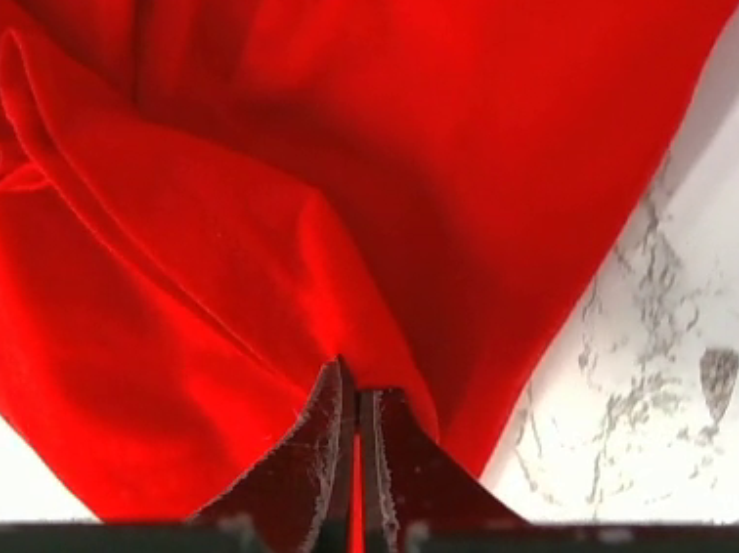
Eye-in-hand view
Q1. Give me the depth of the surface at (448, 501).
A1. 0.083 meters

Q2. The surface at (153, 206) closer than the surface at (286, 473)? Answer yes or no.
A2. no

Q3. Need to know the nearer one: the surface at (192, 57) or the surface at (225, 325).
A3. the surface at (225, 325)

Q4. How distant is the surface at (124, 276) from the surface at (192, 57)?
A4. 0.058 meters

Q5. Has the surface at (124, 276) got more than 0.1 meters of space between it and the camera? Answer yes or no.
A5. yes

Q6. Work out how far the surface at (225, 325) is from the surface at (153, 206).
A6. 0.028 meters

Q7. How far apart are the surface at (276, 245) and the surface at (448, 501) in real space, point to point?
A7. 0.083 meters

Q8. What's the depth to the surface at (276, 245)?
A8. 0.155 meters

